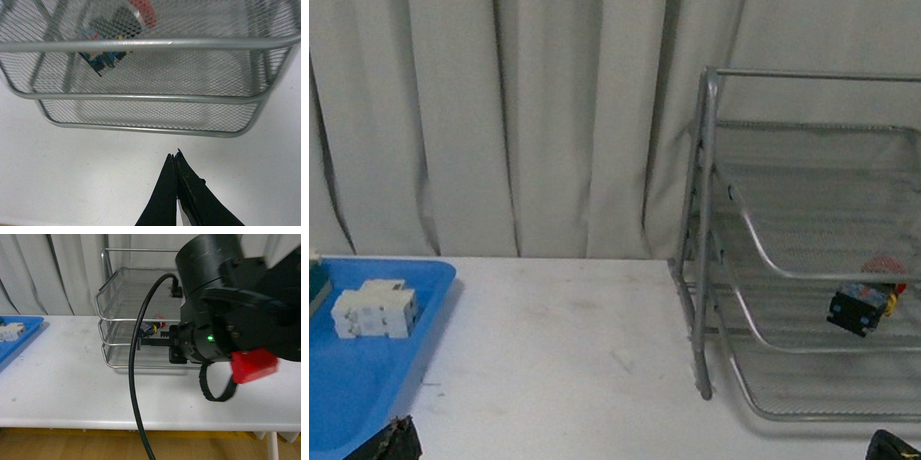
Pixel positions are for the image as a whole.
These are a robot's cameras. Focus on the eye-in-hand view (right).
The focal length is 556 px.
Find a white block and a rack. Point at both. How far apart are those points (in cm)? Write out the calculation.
White block: pixel (378, 311), depth ≈ 56.6 cm
Rack: pixel (702, 231), depth ≈ 51.1 cm
Offset in the image plane ≈ 32.9 cm
Depth offset = 56.6 - 51.1 = 5.5 cm
Straight-line distance = sqrt(offset in the image plane^2 + depth offset^2) = sqrt(32.9^2 + 5.5^2) = 33.4 cm
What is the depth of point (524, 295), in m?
0.67
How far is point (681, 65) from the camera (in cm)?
59.8
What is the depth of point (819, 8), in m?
0.57
